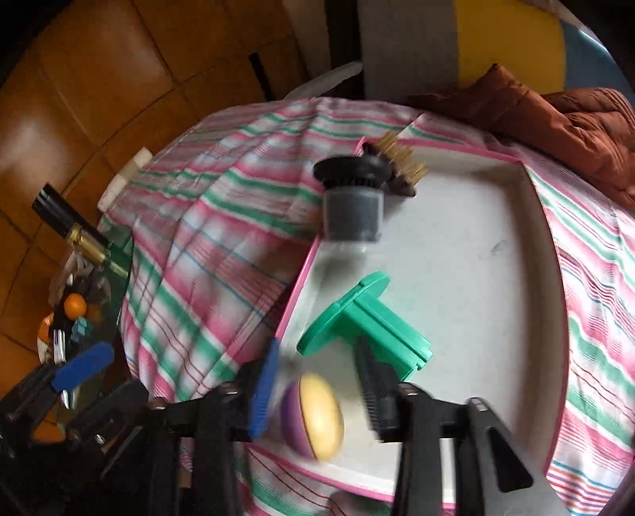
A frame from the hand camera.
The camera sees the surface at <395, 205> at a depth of 209 mm.
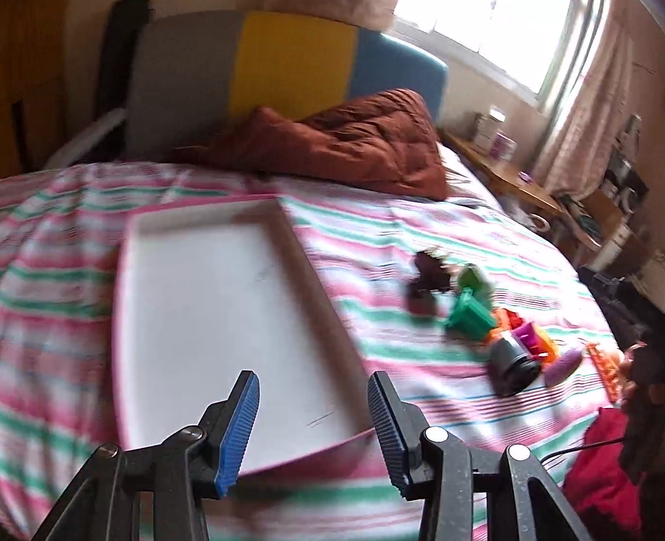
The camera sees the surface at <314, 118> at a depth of 679 mm.
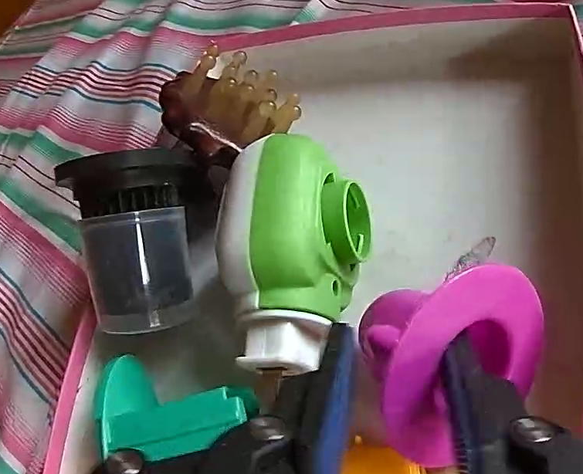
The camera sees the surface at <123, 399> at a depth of 159 mm.
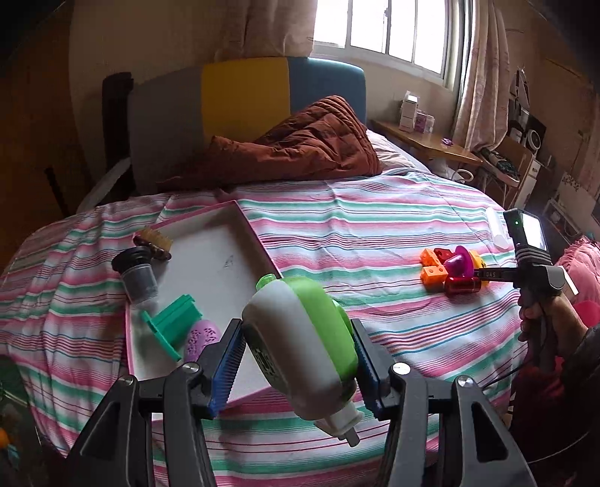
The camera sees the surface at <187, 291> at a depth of 274 mm.
